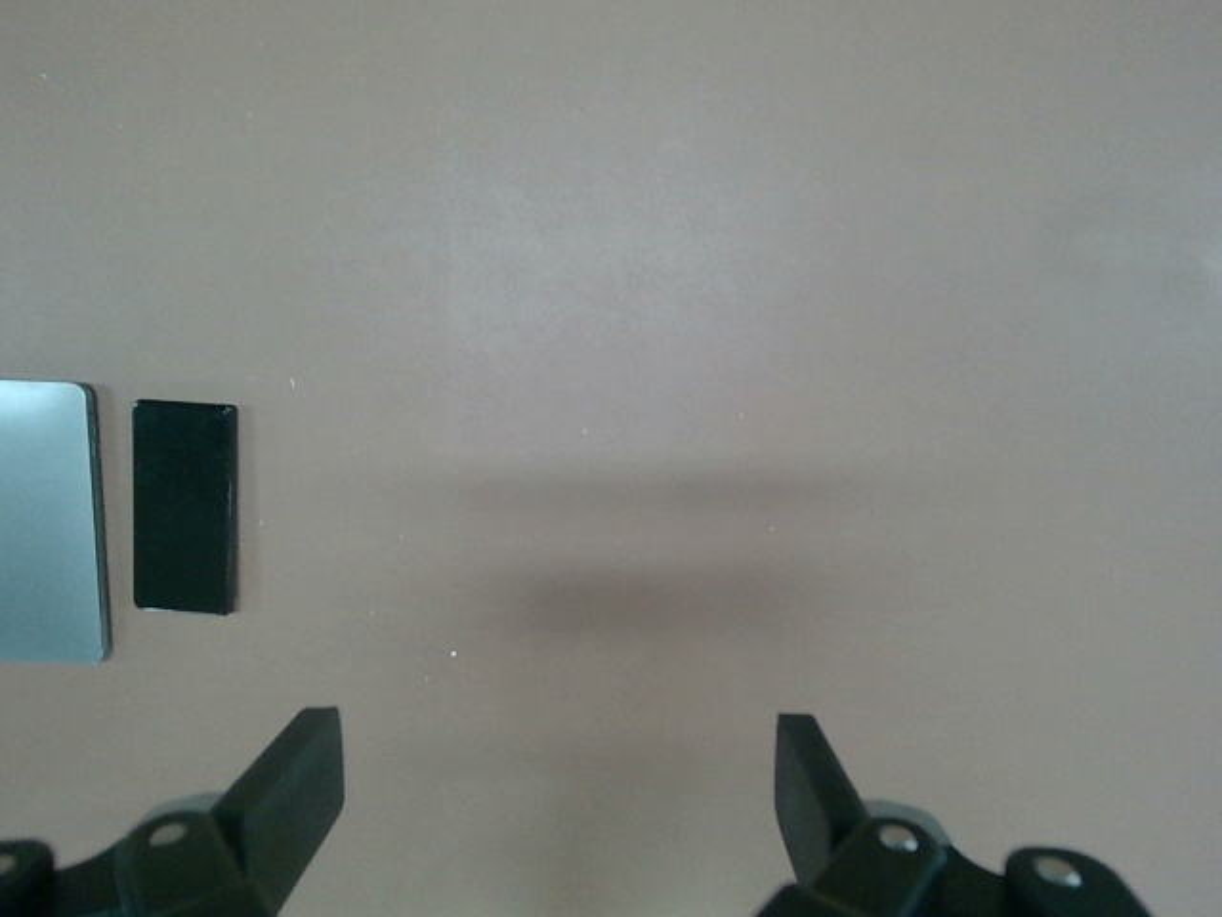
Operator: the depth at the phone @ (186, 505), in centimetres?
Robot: About 53.8 cm.
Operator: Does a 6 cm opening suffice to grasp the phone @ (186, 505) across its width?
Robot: No.
